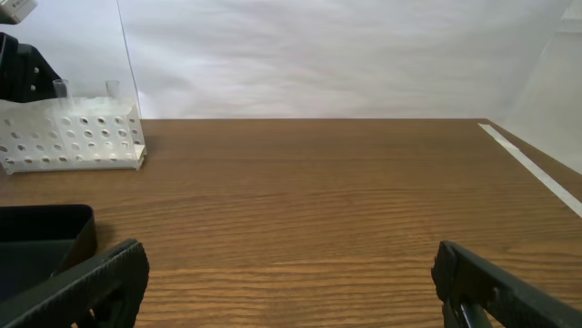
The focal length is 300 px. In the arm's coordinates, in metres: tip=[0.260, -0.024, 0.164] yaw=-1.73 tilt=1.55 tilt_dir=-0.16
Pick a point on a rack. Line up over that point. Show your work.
Rack: pixel (74, 137)
Spot straight below the gripper: below the image
Gap right in the image ≈ -0.296 m
Gap up in the image ≈ 0.296 m
Image right, in the arm's axes = (cos(yaw), sin(yaw)) = (cos(-1.73), sin(-1.73)) = (-0.159, -0.987)
Image up, in the arm's axes = (-sin(yaw), cos(yaw)) = (0.987, -0.159)
Move = gap right × image right + gap up × image up = -0.296 × (-0.159, -0.987) + 0.296 × (0.987, -0.159) = (0.339, 0.245) m
Goal = tip + move = (0.260, -0.024) + (0.339, 0.245) = (0.599, 0.221) m
Length of the move = √(0.339² + 0.245²) = 0.418 m
Lined up already (within 0.02 m)? 0.418 ≥ 0.02, so no
